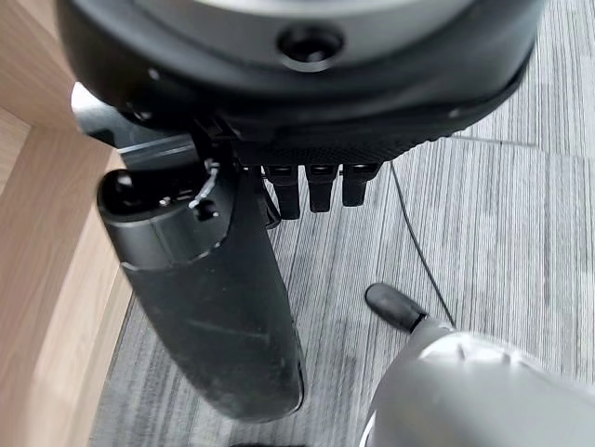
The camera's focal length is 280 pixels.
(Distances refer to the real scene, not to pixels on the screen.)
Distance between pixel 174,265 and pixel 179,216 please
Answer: 0.012 metres
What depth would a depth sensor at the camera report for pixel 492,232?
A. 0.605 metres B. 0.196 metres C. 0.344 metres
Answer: A.
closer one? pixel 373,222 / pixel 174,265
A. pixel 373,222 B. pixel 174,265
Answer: B.
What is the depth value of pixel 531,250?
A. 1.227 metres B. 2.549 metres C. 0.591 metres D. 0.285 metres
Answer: C.
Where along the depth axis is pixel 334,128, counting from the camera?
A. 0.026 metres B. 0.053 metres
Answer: B.
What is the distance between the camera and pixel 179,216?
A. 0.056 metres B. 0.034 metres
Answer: A.
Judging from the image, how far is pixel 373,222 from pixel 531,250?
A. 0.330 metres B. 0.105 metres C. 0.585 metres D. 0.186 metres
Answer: A.
